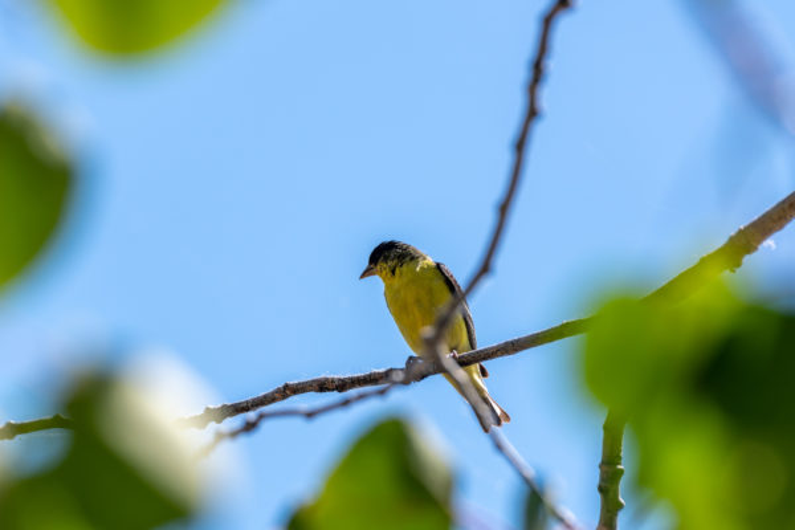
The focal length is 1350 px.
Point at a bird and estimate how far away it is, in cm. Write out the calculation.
Position in the image: (423, 309)
Edges: (383, 243), (505, 422)
Size in the image = sqrt((505 - 383)^2 + (422 - 243)^2) = 217 px
Actual size: about 10.0 cm
Depth = focal length * actual size / size in the image = 1350 * 10.0 / 217 = 62.2 cm
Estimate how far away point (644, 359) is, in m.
0.256
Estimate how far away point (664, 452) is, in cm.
25.4
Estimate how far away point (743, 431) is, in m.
0.255
